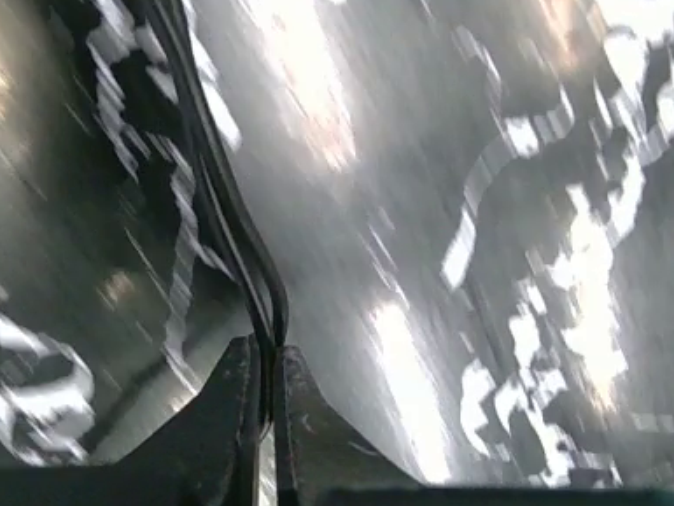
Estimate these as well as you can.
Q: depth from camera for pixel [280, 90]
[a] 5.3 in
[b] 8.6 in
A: [a]
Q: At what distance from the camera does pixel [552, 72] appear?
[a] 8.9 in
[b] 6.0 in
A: [b]
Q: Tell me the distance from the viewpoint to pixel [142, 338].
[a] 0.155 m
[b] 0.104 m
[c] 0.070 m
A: [a]
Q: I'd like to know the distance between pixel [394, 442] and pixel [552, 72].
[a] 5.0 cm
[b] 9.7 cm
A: [b]
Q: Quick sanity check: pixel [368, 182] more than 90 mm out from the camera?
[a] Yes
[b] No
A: [a]
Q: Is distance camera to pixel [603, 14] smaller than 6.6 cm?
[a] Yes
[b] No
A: [b]
